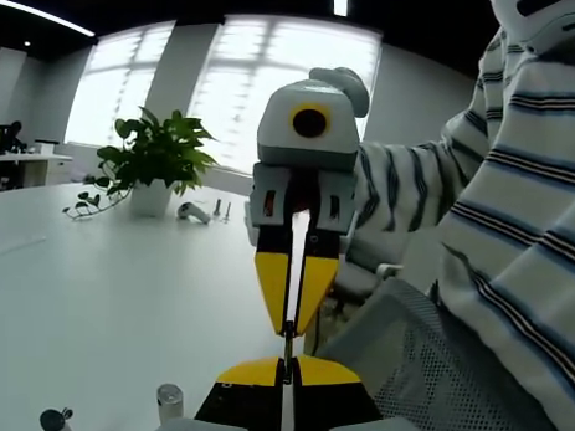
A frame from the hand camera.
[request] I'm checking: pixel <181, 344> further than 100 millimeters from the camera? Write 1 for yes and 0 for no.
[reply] 1
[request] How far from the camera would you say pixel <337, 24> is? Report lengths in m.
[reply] 2.203 meters
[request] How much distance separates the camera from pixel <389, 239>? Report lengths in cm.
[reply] 173.4 centimeters
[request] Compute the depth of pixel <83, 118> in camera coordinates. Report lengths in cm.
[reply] 274.4 centimeters
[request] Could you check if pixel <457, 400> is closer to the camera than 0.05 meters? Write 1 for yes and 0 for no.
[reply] 0
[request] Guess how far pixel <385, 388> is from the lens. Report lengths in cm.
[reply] 20.7 centimeters
